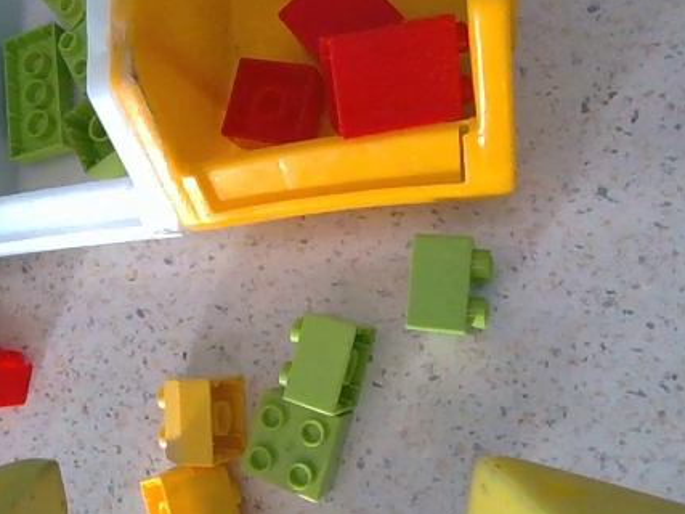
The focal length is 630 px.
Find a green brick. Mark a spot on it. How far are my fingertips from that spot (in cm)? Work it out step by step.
Where the fingertips would meet: at (265, 492), depth ≈ 9.3 cm
Green brick: at (448, 267), depth ≈ 20.2 cm
Ahead = object depth - fingertip depth = 20.2 - 9.3 = 10.9 cm
Right of the fingertips ≈ 6.1 cm
Down from the fingertips ≈ -3.2 cm
Total distance = √(ahead² + right² + down²) = √(10.9² + 6.1² + (-3.2)²) = 12.9 cm
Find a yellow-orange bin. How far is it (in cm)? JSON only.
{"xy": [194, 7], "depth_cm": 24.5}
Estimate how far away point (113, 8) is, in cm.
20.8
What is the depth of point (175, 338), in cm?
27.4
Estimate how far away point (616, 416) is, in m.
0.206
